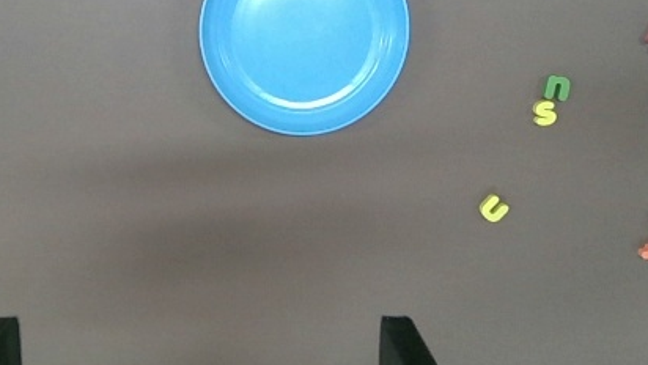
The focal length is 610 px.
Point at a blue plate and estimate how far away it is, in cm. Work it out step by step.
Pixel: (304, 13)
Opposite edges: (200, 29), (408, 29)
Span in pixels = 408 − 200 = 208 px
Physical span ≈ 19.6 cm
Depth = focal length × physical span / span in pixels = 610 × 19.6 / 208 = 57.5 cm
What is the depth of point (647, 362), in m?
0.655
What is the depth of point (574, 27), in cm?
59.9
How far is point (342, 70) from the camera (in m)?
0.596
